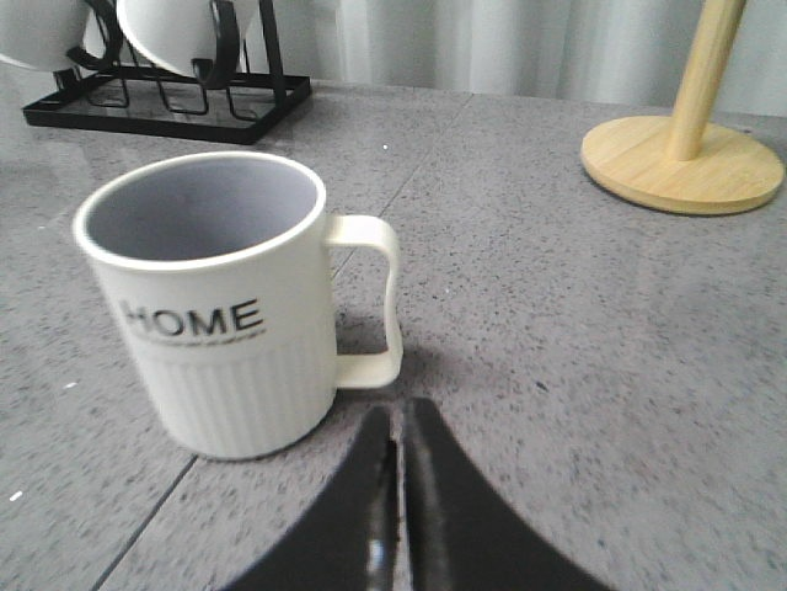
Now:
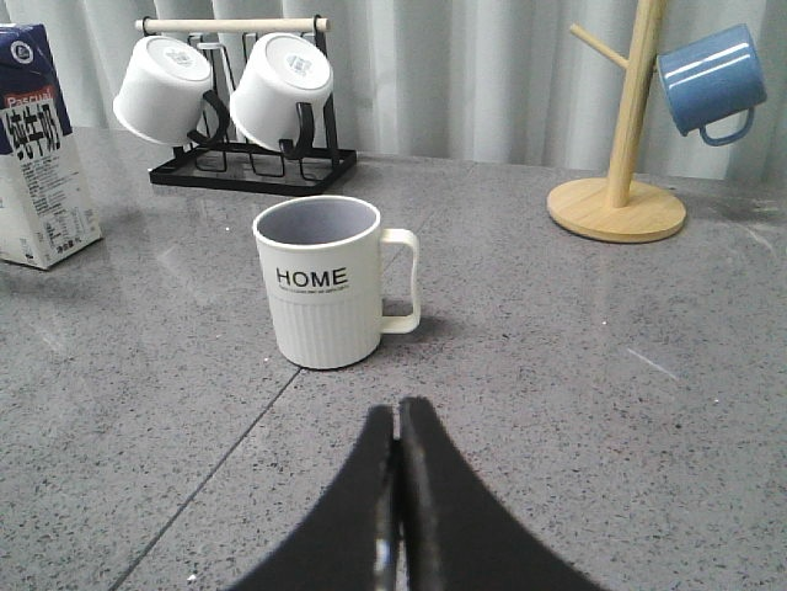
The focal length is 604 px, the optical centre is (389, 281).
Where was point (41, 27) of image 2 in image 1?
out of view
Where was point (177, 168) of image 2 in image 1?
[65, 102]
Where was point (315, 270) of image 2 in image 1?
[196, 307]
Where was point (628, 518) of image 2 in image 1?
out of view
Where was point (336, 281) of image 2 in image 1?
[240, 324]
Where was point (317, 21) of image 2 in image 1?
out of view
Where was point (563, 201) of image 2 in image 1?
[605, 150]
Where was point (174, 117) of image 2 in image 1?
[41, 29]
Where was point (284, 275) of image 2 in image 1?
[137, 315]
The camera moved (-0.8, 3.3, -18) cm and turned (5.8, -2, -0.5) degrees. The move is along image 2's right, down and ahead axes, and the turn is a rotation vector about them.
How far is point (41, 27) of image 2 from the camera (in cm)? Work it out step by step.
Same point in image 1: out of view, so can't triangulate
Estimated depth ≈ 50.4 cm
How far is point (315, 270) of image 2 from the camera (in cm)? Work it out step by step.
Same point in image 1: (196, 307)
Lens distortion: small
Without the rotation = (196, 307) rotated by (-5.8, 2, 0.5) degrees = (217, 367)
Shift in x = 217 − 315 = -98 px
Pixels from centre = 217 − 389 = -172 px
Depth = (focal length × move right − pixels from centre × move ahead) / shift = (604 × (-0.8) − (-172) × (-18)) / (-98) = (-483.2 − 3096) / (-98) = -3579.2 / (-98) = 36.5 cm
